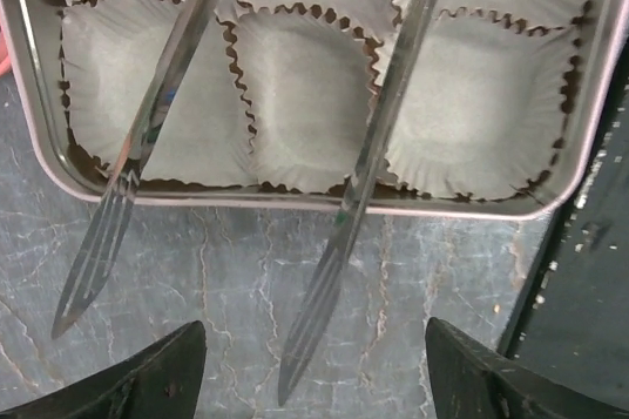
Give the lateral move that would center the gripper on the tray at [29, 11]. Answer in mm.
Probably 92 mm left.

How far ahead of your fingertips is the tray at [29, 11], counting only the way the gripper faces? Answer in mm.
About 79 mm, forward only.

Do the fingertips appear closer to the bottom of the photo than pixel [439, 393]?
No.

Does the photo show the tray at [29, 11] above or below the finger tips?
In the photo, the tray at [29, 11] is above the finger tips.

